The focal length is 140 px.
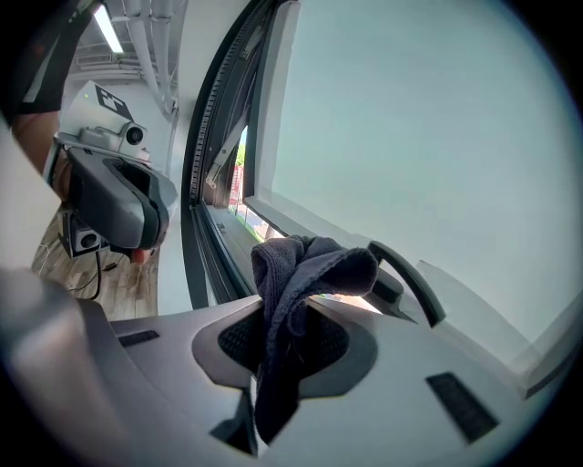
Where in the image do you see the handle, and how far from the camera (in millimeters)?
[409, 277], 105 millimeters

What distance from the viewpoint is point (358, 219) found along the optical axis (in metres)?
0.205

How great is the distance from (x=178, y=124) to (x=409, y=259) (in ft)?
11.815

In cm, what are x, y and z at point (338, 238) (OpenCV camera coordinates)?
(8.7, 1.7, 23.8)

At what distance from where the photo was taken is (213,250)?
0.189 metres

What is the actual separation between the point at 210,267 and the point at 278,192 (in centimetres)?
25.0

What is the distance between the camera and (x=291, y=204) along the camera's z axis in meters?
0.320

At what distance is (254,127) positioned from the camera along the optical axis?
0.335 m

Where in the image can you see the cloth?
(301, 274)

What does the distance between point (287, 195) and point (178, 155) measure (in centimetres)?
319.9

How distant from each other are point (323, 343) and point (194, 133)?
480 mm

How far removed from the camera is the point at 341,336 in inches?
2.39

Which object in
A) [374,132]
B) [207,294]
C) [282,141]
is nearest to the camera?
[374,132]

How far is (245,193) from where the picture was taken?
423mm

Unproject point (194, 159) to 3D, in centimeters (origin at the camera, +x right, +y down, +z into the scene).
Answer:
(-25.1, -18.4, 29.7)

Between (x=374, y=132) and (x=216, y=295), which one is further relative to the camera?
(x=374, y=132)

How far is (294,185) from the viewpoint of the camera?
302 millimetres

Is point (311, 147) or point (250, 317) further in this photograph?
point (311, 147)

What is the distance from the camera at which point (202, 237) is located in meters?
0.219
